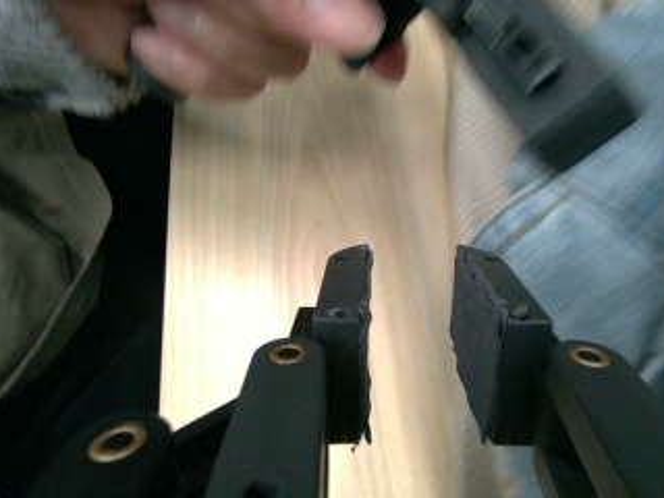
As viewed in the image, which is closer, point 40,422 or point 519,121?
point 519,121

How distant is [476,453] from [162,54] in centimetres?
16.8

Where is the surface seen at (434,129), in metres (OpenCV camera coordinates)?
(0.050, -0.058, 0.214)

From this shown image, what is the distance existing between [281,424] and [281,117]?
20.0 cm

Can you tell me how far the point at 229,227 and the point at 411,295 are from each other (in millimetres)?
90

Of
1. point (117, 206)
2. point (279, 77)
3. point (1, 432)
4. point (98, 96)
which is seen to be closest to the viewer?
point (279, 77)

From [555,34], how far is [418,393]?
0.407ft

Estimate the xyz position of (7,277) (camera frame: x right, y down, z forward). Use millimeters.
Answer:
(-193, 17, 283)

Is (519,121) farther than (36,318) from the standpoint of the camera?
No

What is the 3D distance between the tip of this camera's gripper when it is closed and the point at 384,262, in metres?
0.079

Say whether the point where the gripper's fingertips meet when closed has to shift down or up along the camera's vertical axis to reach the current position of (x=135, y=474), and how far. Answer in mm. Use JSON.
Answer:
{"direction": "down", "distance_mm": 18}

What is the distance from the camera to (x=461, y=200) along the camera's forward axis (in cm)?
19.4

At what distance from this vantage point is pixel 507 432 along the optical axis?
0.247ft

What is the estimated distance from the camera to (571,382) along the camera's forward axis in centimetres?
5.9

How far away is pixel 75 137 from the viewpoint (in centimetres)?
35.7

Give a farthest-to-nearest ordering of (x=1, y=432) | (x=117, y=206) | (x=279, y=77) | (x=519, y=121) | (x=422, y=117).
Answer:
(x=117, y=206), (x=1, y=432), (x=422, y=117), (x=279, y=77), (x=519, y=121)

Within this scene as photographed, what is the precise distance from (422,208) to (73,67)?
0.472 ft

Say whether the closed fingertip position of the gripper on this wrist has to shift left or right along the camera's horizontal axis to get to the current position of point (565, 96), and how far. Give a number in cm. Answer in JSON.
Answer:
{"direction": "right", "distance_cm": 3.4}

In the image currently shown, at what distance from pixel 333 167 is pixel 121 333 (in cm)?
18.2

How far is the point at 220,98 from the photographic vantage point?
0.159 meters

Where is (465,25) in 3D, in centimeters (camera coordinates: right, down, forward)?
(3.2, -5.3, 10.4)

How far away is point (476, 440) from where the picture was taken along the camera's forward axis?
0.153 metres

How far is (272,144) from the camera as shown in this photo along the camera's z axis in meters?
0.228

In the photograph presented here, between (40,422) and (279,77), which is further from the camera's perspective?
(40,422)

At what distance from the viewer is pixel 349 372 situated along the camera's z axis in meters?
0.077

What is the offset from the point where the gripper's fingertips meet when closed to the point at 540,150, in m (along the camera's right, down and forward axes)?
(0.031, -0.029, -0.011)

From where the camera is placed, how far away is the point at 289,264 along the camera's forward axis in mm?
198
